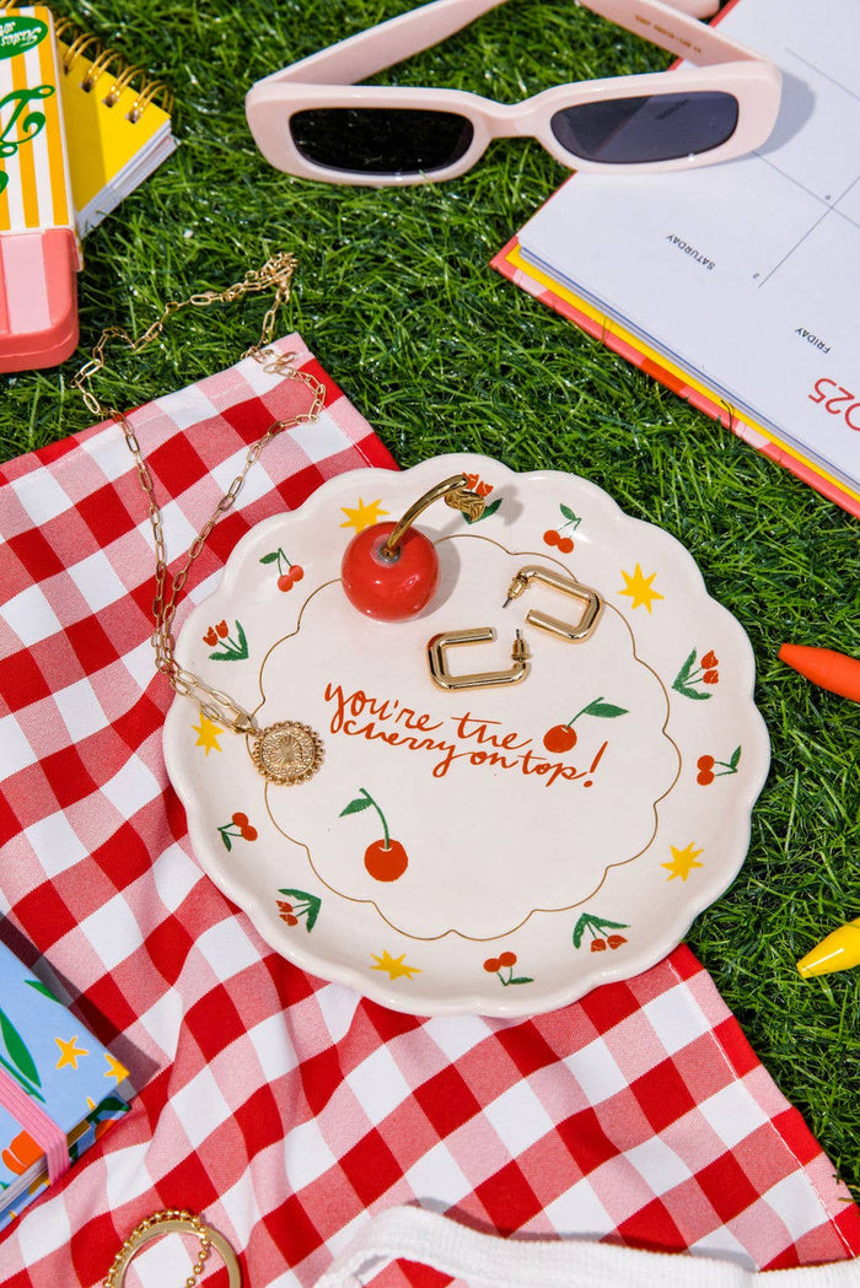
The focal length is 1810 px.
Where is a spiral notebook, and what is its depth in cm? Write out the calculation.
Pixel: (108, 125)
Endpoints: (96, 37), (116, 205)
Span in pixels = √((116 − 96)² + (205 − 37)²) = 169 px
Real span ≈ 4.9 cm
Depth = focal length × real span / span in pixels = 1810 × 4.9 / 169 = 52.5 cm
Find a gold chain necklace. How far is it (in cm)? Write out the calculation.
Pixel: (215, 704)
Endpoints: (200, 294), (269, 781)
Span in pixels = √((269 − 200)² + (781 − 294)²) = 492 px
Real span ≈ 12.9 cm
Depth = focal length × real span / span in pixels = 1810 × 12.9 / 492 = 47.5 cm
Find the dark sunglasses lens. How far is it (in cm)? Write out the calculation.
Pixel: (648, 127)
Endpoints: (555, 135), (736, 117)
Span in pixels = √((736 − 555)² + (135 − 117)²) = 182 px
Real span ≈ 5.1 cm
Depth = focal length × real span / span in pixels = 1810 × 5.1 / 182 = 50.7 cm
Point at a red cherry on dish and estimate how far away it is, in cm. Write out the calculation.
Pixel: (388, 574)
Endpoints: (340, 571), (437, 576)
Span in pixels = √((437 − 340)² + (576 − 571)²) = 97 px
Real span ≈ 2.5 cm
Depth = focal length × real span / span in pixels = 1810 × 2.5 / 97 = 46.6 cm
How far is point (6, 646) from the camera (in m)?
0.483
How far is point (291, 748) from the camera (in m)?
0.469
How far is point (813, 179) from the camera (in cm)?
51.2
